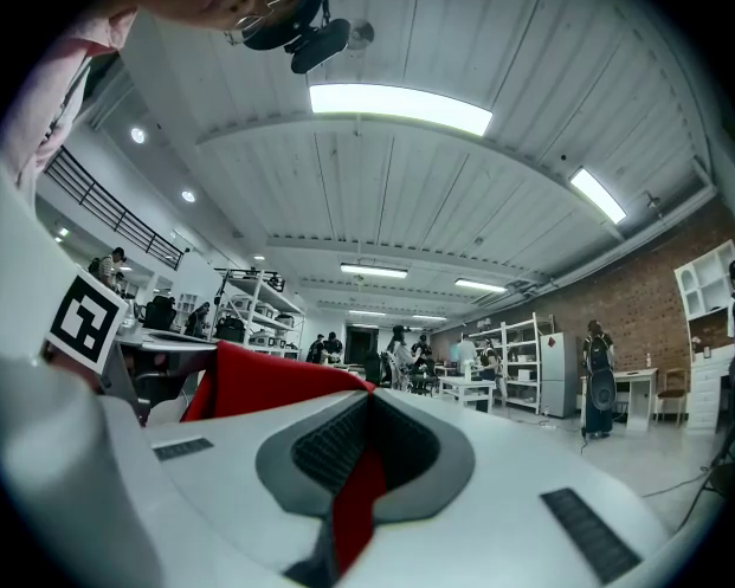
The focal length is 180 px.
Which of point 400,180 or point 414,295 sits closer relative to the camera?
point 400,180

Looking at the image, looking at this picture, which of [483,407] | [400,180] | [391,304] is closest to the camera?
[400,180]

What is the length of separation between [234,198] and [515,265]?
5.079 meters

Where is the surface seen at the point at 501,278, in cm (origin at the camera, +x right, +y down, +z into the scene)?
(309.3, -36.9, 356.6)

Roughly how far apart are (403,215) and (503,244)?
1.810 meters

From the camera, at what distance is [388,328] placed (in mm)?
6027

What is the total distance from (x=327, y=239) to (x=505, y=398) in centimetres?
506.7

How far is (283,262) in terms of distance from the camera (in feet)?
12.156

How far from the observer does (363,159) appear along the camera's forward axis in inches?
62.74

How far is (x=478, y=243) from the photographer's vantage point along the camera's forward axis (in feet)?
8.604

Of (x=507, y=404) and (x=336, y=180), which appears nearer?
(x=336, y=180)

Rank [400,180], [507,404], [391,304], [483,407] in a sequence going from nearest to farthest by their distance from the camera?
[400,180] → [483,407] → [507,404] → [391,304]

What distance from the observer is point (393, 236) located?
277.4 centimetres

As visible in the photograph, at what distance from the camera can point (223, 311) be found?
211.9 cm

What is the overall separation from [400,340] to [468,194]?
2.181 metres

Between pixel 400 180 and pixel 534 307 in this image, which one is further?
pixel 534 307

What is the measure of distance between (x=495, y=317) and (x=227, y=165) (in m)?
6.713

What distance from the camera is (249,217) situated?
95.08 inches

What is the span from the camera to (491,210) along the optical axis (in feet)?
6.395

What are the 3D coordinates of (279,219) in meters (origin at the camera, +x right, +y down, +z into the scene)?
(-1.378, -1.178, 2.549)

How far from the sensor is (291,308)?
136.22 inches

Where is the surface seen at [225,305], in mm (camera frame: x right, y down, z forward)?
(-1990, 158, 2128)

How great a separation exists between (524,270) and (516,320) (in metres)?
1.513
